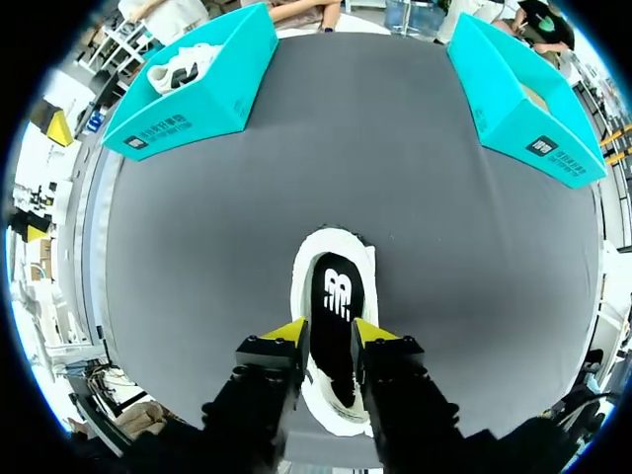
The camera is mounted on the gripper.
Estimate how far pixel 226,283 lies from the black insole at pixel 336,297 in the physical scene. 17.2 cm.
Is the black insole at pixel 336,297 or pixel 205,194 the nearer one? The black insole at pixel 336,297.
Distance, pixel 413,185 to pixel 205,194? 32.1 cm.
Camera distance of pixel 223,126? 27.2 cm.
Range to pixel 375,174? 26.8 cm.
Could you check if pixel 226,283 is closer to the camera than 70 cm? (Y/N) Y.
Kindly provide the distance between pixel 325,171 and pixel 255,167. 10.9 cm.
